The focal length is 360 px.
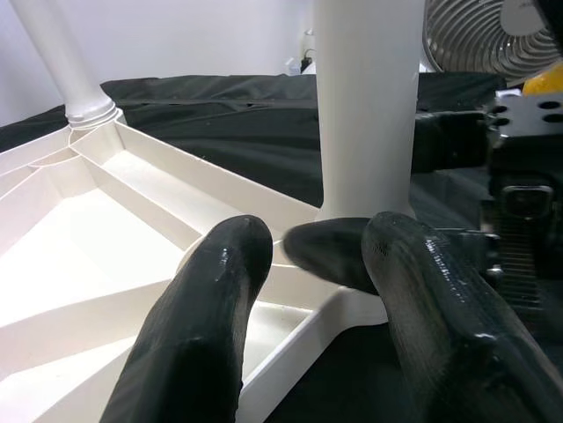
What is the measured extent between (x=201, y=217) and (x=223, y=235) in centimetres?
17.1

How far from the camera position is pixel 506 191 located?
11.6 cm

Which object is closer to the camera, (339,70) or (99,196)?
(339,70)

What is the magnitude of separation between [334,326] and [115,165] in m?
0.28

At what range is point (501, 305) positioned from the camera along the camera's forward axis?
2.42 inches

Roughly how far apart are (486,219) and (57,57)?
382mm

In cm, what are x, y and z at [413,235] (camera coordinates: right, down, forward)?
(2.7, 0.5, 7.7)

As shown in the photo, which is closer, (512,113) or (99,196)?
(512,113)

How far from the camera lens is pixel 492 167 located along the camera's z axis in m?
0.12

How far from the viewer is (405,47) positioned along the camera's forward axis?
0.369 ft

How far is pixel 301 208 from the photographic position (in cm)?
19.7

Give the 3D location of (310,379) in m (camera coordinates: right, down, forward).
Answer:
(0.010, 0.068, 0.146)

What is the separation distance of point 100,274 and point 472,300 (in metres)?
0.21

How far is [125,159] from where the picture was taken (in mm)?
348

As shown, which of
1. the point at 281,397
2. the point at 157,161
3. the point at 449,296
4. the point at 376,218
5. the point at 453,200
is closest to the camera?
the point at 449,296

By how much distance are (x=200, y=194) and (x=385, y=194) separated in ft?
0.56

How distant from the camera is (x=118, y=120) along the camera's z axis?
0.37m

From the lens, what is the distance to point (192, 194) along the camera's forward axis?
0.904ft

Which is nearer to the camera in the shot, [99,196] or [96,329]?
[96,329]

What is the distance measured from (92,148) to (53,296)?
0.18 metres

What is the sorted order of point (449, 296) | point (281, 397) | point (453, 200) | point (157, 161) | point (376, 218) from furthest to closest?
1. point (157, 161)
2. point (453, 200)
3. point (281, 397)
4. point (376, 218)
5. point (449, 296)

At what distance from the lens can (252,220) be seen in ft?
0.31

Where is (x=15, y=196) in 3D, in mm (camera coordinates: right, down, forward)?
(-206, -12, 274)
